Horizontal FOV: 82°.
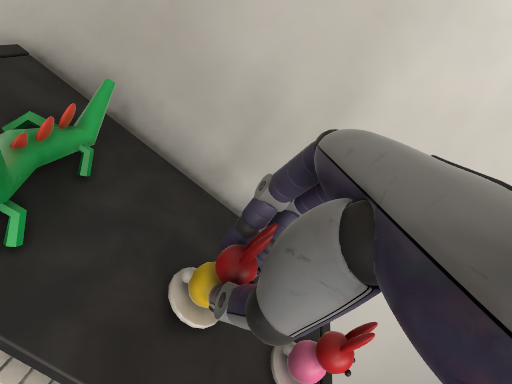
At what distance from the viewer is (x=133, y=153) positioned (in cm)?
26.5

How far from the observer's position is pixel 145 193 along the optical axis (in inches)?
9.59

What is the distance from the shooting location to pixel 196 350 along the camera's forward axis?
18.6 cm

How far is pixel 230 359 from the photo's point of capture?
7.75 inches

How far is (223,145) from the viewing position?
28.4cm

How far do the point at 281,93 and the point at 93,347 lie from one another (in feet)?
0.72

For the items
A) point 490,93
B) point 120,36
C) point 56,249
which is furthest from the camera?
point 120,36

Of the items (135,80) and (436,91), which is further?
(135,80)

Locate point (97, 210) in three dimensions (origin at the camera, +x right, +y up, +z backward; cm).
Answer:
(-11.1, -1.3, -20.5)

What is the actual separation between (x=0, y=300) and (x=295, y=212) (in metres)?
0.16

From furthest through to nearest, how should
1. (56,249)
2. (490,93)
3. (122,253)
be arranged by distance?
(490,93)
(122,253)
(56,249)

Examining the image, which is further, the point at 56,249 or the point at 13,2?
the point at 13,2

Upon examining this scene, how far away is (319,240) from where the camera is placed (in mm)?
83

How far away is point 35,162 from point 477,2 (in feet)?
0.98

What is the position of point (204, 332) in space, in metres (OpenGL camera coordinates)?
(-0.035, -0.095, -0.197)

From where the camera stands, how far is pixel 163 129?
28.8 cm

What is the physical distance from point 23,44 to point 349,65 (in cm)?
29.5

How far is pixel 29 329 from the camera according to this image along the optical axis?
0.460 ft

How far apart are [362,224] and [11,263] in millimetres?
175

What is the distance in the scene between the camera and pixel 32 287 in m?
0.15

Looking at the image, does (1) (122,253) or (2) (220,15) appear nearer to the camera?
(1) (122,253)

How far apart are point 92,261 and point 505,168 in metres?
0.32

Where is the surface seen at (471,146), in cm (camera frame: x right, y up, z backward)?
(17.9, 3.8, -24.3)
